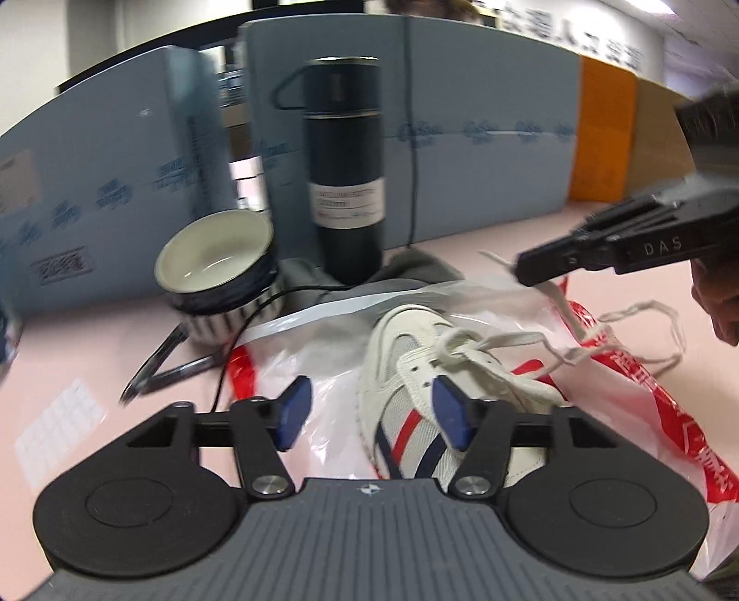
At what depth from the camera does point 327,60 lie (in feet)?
0.698

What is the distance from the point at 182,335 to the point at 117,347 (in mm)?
91

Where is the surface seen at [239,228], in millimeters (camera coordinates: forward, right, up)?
(320, -129, 72)

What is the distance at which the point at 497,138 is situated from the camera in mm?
392

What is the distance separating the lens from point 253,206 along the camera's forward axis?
0.562 meters

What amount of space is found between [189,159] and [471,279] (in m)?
0.307

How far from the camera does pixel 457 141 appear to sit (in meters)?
0.373

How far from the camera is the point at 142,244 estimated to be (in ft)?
1.103

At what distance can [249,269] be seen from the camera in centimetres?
26.0

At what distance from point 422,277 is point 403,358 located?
0.367ft

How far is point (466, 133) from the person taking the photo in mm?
372

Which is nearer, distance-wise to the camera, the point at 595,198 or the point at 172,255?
the point at 172,255

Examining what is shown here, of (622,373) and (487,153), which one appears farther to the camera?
(487,153)

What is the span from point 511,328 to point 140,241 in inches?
15.70

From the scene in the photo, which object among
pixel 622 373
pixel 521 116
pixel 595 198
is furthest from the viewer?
pixel 595 198

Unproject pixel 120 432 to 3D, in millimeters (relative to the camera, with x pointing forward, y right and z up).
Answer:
(216, -206, -109)

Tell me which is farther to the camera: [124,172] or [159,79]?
[124,172]

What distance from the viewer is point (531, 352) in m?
0.259

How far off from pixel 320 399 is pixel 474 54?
0.399m

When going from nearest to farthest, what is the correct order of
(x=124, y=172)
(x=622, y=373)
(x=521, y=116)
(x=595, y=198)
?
(x=622, y=373) → (x=124, y=172) → (x=521, y=116) → (x=595, y=198)

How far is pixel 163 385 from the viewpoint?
259 mm

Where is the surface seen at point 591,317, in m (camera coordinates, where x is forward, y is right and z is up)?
(0.282, 0.211, -0.016)

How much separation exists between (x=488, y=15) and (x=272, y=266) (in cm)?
436.4
